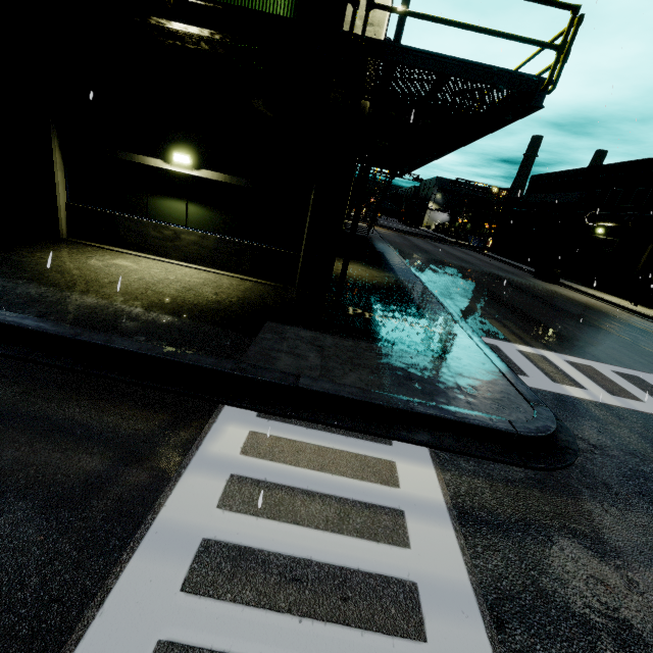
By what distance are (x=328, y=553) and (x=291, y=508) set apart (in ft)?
1.75

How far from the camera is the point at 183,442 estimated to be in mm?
3713

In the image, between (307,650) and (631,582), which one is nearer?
(307,650)

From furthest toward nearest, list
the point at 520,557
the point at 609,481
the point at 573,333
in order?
the point at 573,333
the point at 609,481
the point at 520,557

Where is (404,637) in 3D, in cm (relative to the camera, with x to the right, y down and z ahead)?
(58, 232, 244)

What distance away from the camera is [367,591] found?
2.68 metres

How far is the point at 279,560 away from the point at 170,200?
31.4ft

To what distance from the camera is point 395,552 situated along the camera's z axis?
303 cm

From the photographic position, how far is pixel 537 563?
127 inches

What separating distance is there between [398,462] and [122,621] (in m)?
3.00

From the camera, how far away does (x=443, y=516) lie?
3510 millimetres

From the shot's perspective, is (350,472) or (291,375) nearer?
(350,472)

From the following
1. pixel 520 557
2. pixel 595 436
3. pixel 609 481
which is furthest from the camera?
pixel 595 436

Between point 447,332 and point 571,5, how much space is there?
6.21m

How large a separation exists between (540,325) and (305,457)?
40.7ft

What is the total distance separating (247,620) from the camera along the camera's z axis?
7.66 feet

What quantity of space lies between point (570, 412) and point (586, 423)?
0.33 meters

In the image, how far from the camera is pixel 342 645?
232 cm

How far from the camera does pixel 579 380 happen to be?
8148 millimetres

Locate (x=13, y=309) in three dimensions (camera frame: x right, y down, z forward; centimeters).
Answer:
(-577, -31, 602)

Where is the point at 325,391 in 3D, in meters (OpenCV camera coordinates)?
(-0.01, 0.95, 4.78)

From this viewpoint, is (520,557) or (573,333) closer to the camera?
(520,557)

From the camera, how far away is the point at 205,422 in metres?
4.07
